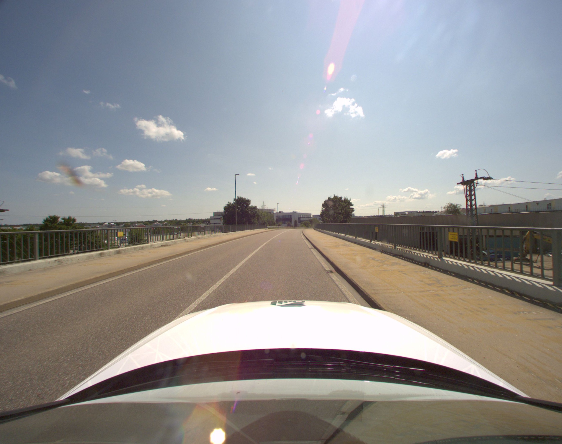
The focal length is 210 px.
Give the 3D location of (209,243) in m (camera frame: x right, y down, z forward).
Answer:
(-4.90, 1.48, 13.77)

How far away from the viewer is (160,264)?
299 inches

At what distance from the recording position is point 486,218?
54.1 meters

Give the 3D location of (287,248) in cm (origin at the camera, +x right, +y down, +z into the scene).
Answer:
(14, 155, 1180)

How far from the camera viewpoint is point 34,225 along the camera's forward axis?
43144mm

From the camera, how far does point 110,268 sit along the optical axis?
6.43 metres

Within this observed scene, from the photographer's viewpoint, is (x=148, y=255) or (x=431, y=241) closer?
(x=431, y=241)

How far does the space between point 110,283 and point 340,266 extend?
20.4ft

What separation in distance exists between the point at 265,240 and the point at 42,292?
13289mm

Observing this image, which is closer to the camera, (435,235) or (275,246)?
(435,235)

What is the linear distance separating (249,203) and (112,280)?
150 ft

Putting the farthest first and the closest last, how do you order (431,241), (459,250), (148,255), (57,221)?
(57,221)
(148,255)
(431,241)
(459,250)

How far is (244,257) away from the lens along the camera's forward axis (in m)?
8.96

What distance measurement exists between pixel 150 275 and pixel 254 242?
9774 millimetres

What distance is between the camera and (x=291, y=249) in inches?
448

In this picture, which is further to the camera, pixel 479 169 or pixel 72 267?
pixel 479 169

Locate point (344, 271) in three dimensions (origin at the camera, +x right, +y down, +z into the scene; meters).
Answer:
(1.63, 1.37, 5.77)

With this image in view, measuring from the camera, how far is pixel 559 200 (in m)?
74.0

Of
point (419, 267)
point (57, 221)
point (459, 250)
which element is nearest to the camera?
point (459, 250)

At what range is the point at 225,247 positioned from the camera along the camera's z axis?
12.7m

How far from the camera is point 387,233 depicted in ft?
29.0

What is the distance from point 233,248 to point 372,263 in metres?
7.94

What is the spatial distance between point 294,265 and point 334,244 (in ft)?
17.3
